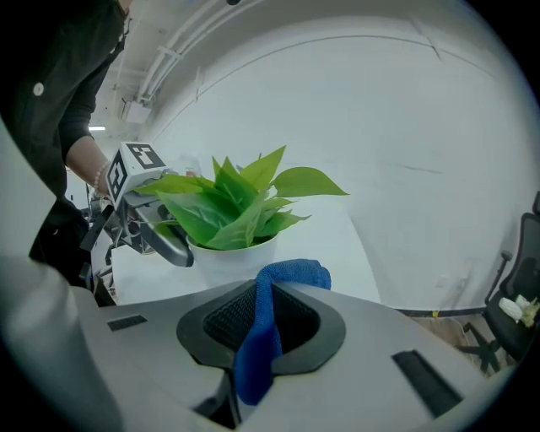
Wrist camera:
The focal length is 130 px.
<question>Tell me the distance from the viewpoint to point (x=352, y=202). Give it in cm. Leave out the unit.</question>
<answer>68</answer>
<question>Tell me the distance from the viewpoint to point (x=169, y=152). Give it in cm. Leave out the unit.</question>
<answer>166</answer>
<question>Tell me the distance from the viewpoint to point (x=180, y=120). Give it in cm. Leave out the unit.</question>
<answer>134</answer>
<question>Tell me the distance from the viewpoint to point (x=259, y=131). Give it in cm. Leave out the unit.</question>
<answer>86</answer>
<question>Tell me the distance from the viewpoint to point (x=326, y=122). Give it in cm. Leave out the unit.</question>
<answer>63</answer>
